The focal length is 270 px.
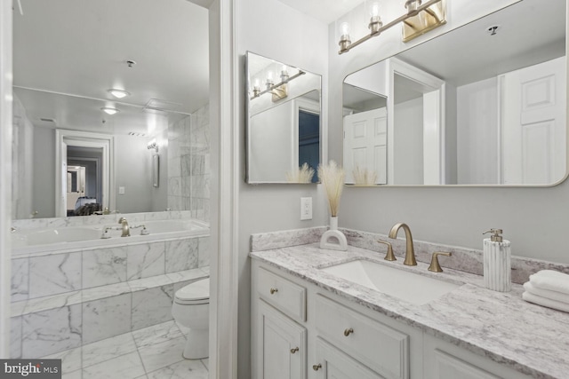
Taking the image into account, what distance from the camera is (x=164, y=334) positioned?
7.66ft

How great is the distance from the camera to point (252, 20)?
1449 mm

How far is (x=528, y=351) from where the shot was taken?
0.57 metres

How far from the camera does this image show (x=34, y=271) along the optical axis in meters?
2.23

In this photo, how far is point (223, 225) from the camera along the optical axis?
1357mm

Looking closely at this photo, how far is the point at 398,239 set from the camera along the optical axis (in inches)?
54.6

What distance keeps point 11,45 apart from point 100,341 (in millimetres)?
2295

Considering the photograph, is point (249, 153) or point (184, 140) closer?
point (249, 153)

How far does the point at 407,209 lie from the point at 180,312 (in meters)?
1.69

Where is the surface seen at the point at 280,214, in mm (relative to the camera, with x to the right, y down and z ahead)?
(-23, 145, 1566)

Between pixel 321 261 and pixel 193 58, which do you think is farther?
pixel 193 58

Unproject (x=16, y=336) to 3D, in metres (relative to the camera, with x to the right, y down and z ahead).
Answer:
(-1.92, 1.06, 1.93)

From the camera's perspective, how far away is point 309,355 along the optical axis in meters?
1.06

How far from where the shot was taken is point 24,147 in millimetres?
3039

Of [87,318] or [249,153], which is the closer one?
[249,153]

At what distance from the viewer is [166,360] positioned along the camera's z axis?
1970 mm

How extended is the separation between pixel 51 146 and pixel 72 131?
288mm

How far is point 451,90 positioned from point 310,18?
38.6 inches

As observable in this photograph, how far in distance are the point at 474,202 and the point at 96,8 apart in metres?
2.36

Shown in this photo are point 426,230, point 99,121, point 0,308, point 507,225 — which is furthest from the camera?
point 99,121

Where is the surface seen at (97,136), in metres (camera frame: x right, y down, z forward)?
(-2.48, -0.71, 3.57)

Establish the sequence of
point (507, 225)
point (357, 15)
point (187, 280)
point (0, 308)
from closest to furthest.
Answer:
point (0, 308) → point (507, 225) → point (357, 15) → point (187, 280)

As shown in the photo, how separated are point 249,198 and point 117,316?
5.97ft
